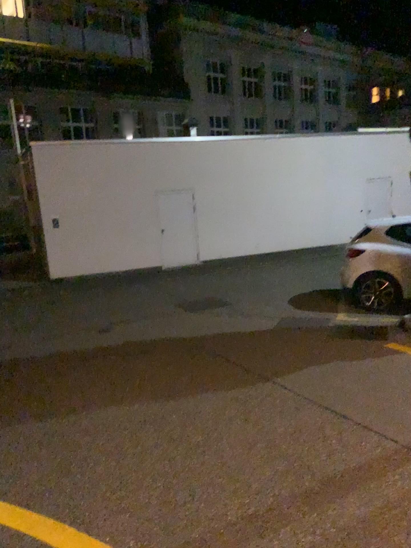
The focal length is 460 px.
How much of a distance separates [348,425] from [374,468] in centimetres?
57

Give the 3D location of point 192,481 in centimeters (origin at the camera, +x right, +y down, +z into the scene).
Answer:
(-8, 140, 300)

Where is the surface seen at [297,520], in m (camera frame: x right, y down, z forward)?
(0.53, 1.43, 2.59)

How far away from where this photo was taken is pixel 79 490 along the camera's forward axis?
3.02m

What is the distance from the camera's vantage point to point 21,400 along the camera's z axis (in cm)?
451

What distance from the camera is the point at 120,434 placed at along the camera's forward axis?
12.1 feet

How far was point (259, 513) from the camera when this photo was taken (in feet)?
8.73

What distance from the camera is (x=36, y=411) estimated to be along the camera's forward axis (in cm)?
424

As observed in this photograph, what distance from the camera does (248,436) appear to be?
11.4 feet

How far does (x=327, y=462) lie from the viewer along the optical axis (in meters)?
3.07

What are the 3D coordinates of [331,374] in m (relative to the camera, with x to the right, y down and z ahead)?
(1.25, 1.05, 4.50)

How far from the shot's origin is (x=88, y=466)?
3.28 m

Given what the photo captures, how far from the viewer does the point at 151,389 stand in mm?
4562

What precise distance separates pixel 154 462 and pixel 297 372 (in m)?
1.93
